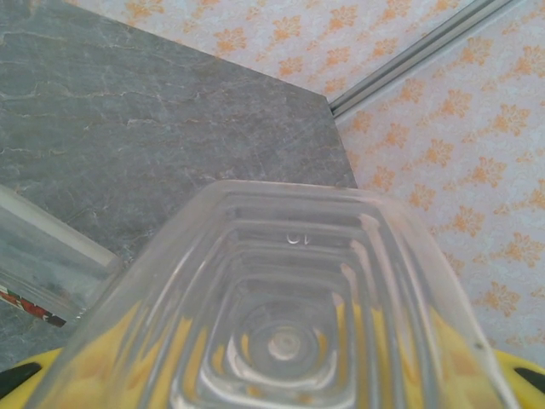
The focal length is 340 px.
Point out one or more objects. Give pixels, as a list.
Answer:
- bottle (289, 324)

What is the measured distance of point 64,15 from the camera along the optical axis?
0.384 metres

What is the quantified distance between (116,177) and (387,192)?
55.5 centimetres

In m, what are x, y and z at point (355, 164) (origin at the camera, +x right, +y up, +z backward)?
(0.202, 0.094, -0.777)

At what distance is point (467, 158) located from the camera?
609mm

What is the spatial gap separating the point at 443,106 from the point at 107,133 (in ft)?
1.940

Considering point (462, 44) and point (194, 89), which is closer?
point (194, 89)

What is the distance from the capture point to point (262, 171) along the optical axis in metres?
0.520

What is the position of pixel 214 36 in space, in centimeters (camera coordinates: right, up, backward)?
(-8.3, 25.9, -51.0)

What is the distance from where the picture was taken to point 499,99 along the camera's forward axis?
57.2cm

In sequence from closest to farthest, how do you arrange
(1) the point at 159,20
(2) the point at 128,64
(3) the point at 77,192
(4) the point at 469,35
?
(3) the point at 77,192 < (2) the point at 128,64 < (1) the point at 159,20 < (4) the point at 469,35

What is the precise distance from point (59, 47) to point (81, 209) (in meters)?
0.190

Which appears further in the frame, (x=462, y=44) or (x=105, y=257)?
(x=462, y=44)

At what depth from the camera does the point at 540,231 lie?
0.530m

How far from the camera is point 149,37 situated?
0.461 metres

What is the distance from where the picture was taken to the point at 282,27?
1.738ft

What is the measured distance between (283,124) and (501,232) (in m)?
0.420

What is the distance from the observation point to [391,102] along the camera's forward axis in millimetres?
716
